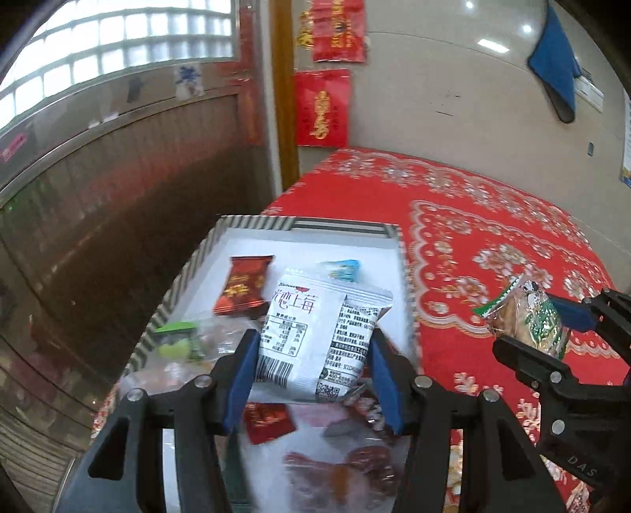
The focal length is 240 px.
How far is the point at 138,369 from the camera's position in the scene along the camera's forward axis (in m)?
0.155

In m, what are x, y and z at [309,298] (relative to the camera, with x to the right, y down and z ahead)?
(-0.001, 0.014, 0.121)

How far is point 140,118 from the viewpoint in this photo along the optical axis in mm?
276

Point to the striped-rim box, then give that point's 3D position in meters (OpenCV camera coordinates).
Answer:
(308, 227), at (-0.004, -0.054, 0.292)

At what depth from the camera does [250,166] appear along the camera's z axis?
64.0 centimetres

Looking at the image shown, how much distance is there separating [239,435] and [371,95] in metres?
0.785

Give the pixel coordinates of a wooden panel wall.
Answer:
[99, 221]

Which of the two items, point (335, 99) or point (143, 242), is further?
point (335, 99)

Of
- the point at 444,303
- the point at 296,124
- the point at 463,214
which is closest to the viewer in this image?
the point at 444,303

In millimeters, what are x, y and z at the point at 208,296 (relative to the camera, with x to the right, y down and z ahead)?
(-112, 27, 244)

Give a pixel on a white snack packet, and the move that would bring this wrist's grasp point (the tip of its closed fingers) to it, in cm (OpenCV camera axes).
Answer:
[320,336], offset (0.4, -0.5, -2.2)

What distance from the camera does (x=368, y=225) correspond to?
0.909ft

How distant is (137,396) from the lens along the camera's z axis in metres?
0.060

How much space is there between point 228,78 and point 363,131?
16.45 inches

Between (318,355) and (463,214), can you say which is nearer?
(318,355)

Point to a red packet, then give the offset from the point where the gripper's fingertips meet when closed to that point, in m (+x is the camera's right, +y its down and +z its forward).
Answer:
[245,286], offset (-0.063, -0.021, 0.091)

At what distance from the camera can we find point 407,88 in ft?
1.630

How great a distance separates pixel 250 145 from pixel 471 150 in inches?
25.58

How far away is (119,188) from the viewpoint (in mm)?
298

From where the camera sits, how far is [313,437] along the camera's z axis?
146 mm

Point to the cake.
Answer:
(525,316)

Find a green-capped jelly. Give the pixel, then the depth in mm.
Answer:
[178,339], 167 mm
